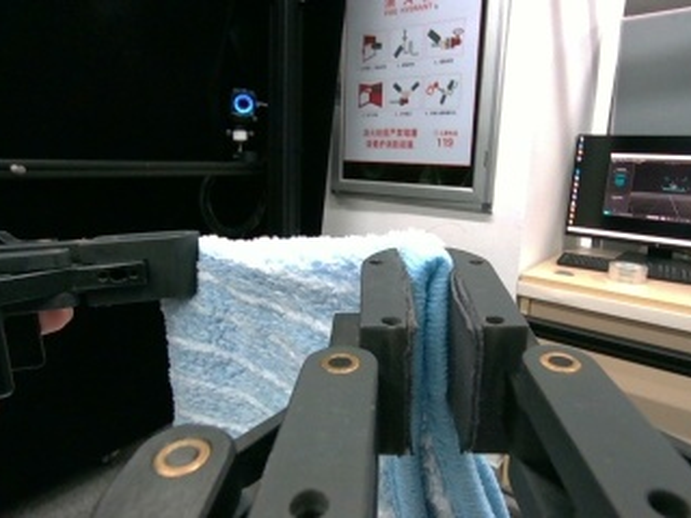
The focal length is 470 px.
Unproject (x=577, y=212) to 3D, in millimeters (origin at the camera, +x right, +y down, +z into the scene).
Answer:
(828, -166, 1611)

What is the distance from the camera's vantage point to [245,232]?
160.2 cm

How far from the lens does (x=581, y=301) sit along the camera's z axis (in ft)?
4.05

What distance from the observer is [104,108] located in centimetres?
121.5

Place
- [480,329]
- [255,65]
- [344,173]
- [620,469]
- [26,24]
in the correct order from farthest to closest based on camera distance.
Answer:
[344,173] > [255,65] > [26,24] > [480,329] > [620,469]

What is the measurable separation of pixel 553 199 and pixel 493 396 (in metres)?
1.59

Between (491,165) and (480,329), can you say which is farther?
(491,165)

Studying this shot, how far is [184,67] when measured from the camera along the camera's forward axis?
1346 millimetres

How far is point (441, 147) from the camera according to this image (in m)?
1.43

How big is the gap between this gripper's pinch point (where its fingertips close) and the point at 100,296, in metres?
0.13

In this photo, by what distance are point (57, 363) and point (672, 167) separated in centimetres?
194.8

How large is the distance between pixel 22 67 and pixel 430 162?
1054 millimetres

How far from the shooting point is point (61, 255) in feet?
0.56

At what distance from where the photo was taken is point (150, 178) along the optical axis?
1341 mm

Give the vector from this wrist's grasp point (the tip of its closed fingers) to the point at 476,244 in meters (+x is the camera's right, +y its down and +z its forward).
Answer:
(0.386, -0.050, 1.306)

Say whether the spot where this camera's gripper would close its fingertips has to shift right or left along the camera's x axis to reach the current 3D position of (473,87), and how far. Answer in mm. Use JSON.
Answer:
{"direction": "right", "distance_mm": 355}

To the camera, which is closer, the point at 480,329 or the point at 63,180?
the point at 480,329

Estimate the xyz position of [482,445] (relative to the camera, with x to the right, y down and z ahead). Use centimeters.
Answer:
(2.4, 3.2, 7.9)

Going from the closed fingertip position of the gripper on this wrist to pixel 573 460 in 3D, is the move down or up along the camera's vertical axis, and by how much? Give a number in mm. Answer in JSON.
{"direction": "down", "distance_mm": 17}

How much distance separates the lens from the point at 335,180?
1.71 metres

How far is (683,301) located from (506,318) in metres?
1.34

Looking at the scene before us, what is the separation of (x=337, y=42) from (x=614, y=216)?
1.07m

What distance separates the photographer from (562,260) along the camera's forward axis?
1481 mm

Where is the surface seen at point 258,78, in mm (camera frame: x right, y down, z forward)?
(-276, -577, 1522)

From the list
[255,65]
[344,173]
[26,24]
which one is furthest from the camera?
[344,173]

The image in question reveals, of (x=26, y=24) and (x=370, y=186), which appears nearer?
(x=26, y=24)

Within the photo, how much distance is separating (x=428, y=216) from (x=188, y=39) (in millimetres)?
869
